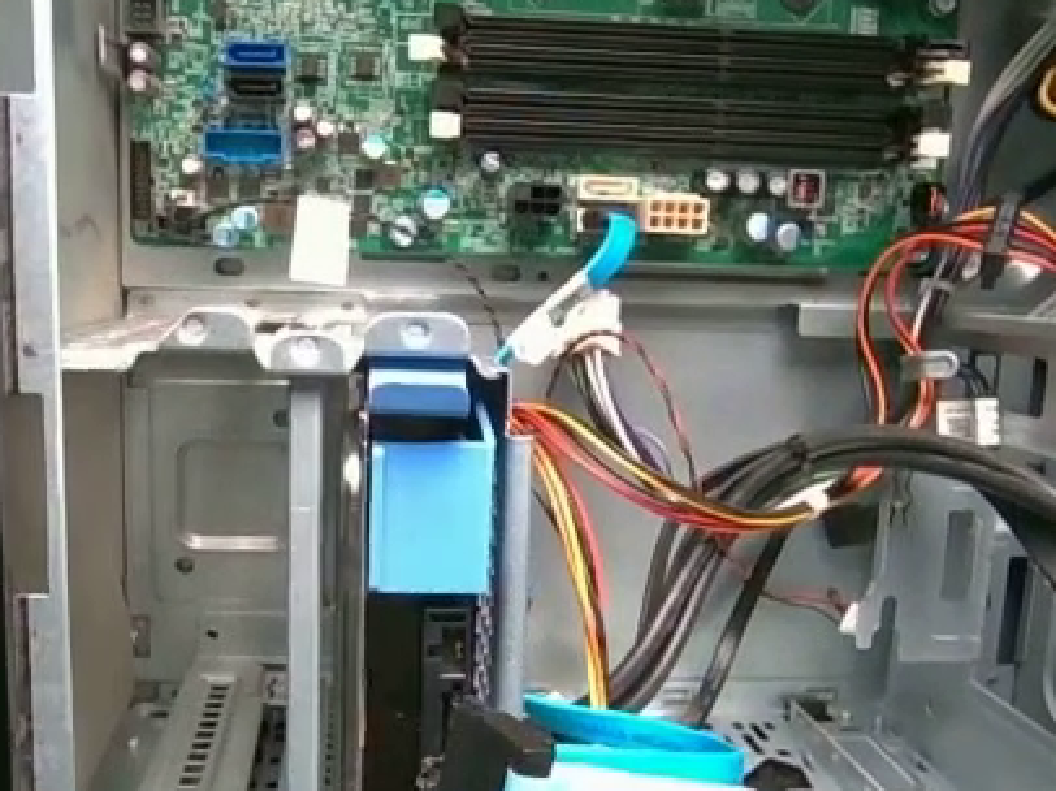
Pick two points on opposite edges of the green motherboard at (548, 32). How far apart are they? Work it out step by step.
Real span: about 24.1 cm
Opposite edges: (126, 32), (953, 32)
Span in pixels = 953 - 126 = 827 px
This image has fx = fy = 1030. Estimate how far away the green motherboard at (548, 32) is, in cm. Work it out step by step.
Distance from the camera = focal length * real span / span in pixels = 1030 * 24.1 / 827 = 30.0 cm
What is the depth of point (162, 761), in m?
0.268
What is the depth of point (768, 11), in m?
0.301
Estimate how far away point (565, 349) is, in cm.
31.5
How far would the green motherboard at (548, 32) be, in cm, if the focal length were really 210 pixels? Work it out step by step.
Distance from the camera = focal length * real span / span in pixels = 210 * 24.1 / 827 = 6.1 cm
